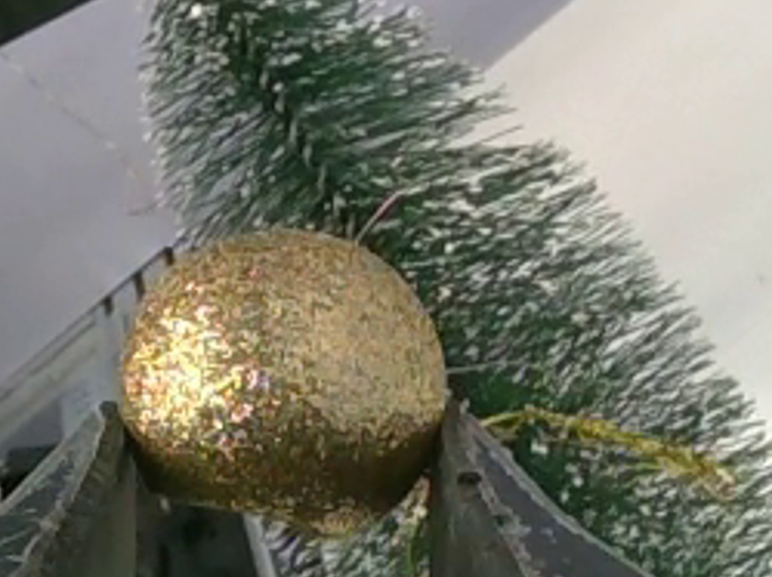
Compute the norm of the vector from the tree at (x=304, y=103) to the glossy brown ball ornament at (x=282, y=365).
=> 10.1 cm
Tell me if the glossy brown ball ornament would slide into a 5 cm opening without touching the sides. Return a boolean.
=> true
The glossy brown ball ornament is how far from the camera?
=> 12.5 cm
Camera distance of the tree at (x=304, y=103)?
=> 21.8 cm
